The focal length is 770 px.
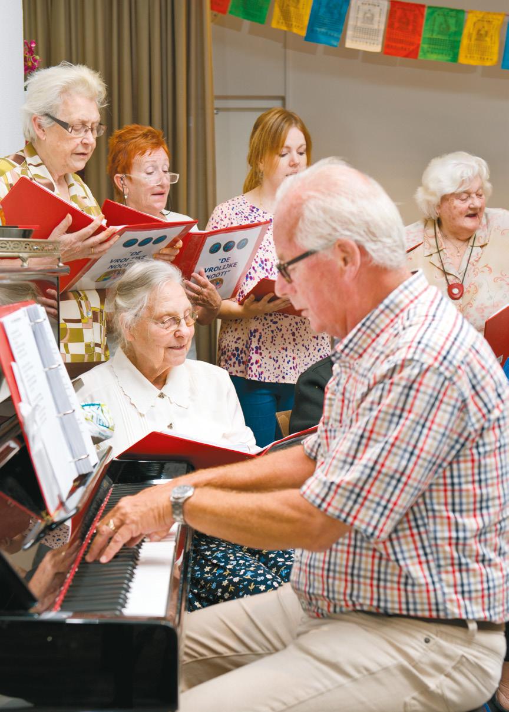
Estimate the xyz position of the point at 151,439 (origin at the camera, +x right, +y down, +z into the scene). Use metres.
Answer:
(-0.24, 0.19, 1.77)

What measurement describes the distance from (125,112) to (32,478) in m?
3.42

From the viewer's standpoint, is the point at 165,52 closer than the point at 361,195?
No

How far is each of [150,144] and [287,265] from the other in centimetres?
190

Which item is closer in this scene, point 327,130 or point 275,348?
point 275,348

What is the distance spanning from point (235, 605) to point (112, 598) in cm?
44

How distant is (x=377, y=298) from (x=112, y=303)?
4.16 feet

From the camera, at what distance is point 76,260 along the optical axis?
222 centimetres

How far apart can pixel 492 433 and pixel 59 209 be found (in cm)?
131

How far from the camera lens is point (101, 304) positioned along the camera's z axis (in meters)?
2.50

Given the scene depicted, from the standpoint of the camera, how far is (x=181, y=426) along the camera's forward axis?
7.27 feet

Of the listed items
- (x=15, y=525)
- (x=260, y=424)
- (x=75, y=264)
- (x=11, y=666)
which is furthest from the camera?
(x=260, y=424)

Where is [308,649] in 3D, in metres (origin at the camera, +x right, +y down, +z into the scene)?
(0.09, 0.49, 1.28)

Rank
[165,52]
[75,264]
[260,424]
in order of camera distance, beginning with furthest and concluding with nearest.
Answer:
[165,52], [260,424], [75,264]

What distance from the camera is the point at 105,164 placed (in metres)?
4.45

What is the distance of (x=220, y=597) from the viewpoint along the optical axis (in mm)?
1814

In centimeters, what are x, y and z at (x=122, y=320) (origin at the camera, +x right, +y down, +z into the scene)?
(-39, -10, 229)

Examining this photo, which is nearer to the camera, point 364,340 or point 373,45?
point 364,340

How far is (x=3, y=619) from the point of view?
1.06m

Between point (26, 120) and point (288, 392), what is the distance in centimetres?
140

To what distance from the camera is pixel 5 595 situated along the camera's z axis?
109 cm

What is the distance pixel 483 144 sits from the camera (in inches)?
203

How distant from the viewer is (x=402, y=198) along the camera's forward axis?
5223 mm
